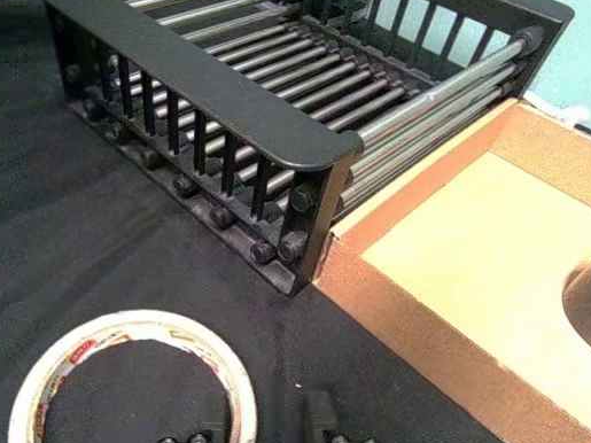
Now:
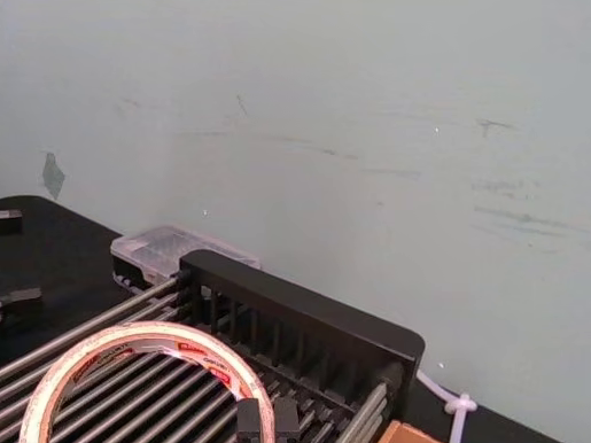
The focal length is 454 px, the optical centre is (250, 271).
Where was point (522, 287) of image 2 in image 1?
out of view
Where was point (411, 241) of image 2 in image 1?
out of view
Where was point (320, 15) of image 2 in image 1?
out of view
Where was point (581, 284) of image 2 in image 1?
out of view
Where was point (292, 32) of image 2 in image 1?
out of view
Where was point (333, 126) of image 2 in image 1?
out of view
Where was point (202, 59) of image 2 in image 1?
out of view
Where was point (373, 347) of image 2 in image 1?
[515, 11]
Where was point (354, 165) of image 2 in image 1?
out of view
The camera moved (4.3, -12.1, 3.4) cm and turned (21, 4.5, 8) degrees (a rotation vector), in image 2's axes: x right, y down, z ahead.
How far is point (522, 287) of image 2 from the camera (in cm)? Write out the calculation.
Same point in image 1: out of view, so can't triangulate
Depth by eye ~ 32.9 cm
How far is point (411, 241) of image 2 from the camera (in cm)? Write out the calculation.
Same point in image 1: out of view, so can't triangulate
Depth by eye ~ 37.4 cm
